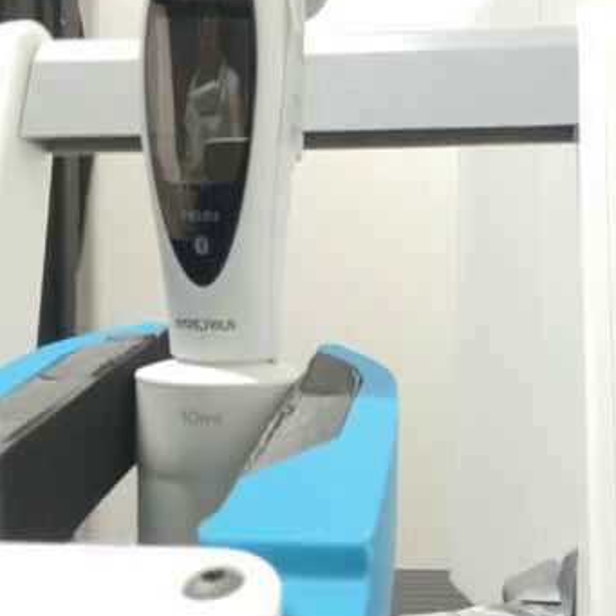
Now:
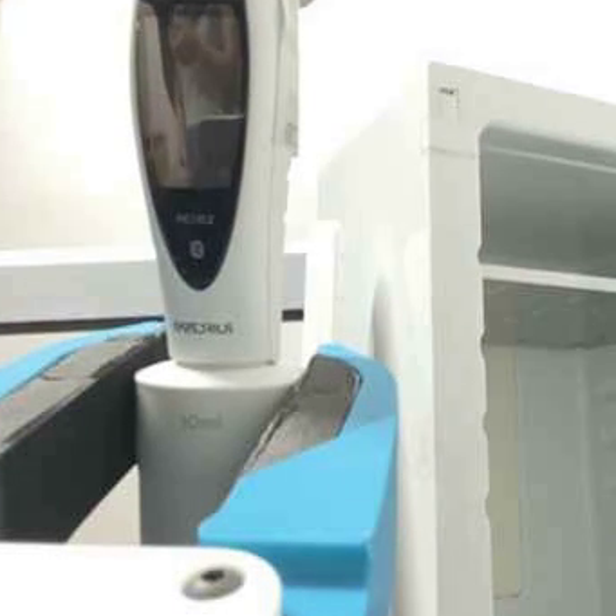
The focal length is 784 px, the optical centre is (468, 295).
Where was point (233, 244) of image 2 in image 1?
moved
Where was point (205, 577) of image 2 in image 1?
on the gripper
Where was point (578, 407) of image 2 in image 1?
out of view
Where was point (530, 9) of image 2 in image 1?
out of view
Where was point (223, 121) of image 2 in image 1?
moved
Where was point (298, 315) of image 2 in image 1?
[570, 133]
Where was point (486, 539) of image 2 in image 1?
out of view
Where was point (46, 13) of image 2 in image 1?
out of view
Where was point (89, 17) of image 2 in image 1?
out of view
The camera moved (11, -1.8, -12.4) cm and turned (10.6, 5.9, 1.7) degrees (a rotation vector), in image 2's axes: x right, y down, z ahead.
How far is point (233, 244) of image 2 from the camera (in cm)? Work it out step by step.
Same point in image 1: it moved, so can't triangulate
Depth ≈ 11.6 cm
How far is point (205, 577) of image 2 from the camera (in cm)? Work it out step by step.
Same point in image 1: it moves with the camera, so can't triangulate
Depth ≈ 7.0 cm
